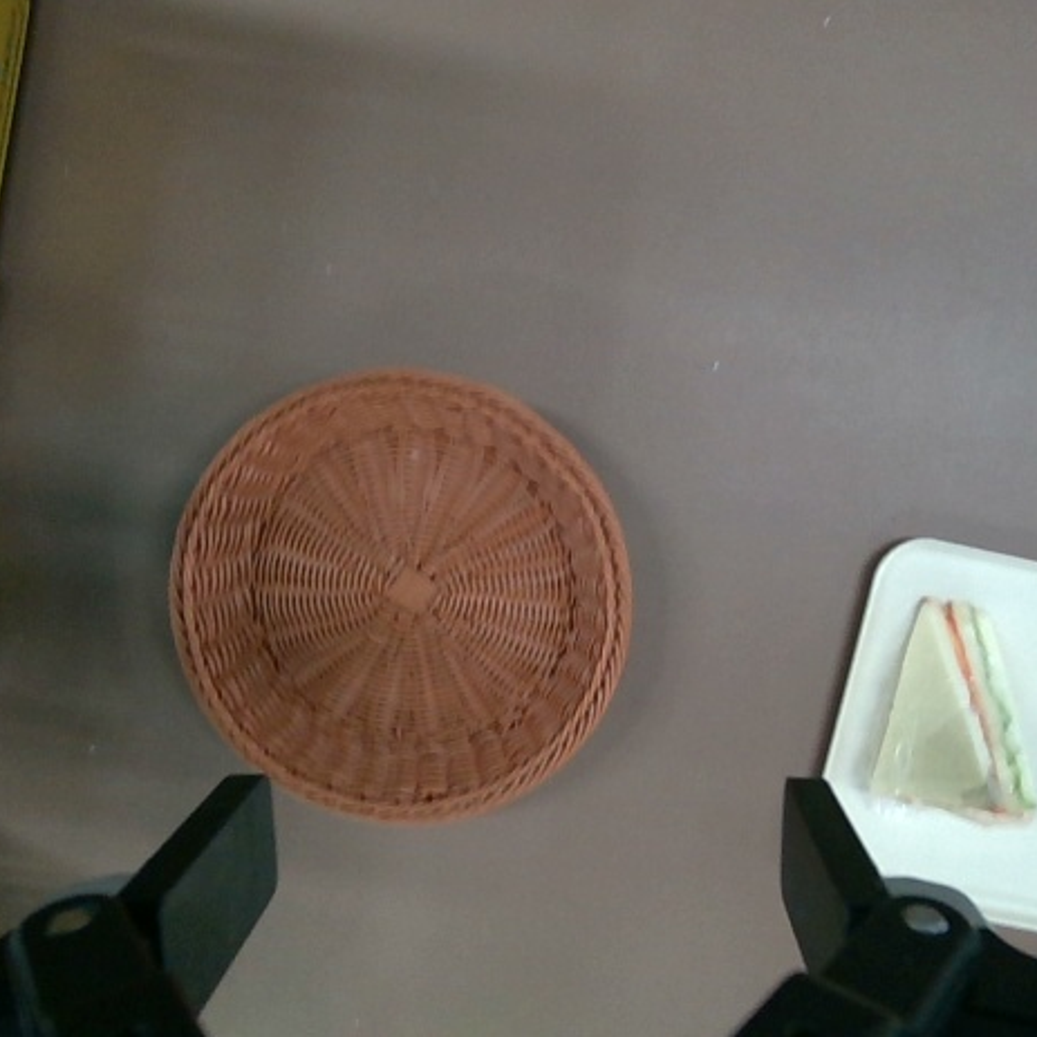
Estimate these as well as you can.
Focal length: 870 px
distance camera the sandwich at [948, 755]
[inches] 24.1 in
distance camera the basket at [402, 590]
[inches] 23.1 in
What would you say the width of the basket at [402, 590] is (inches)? 11.4 in
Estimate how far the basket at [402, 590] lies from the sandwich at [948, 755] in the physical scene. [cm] 39.9 cm
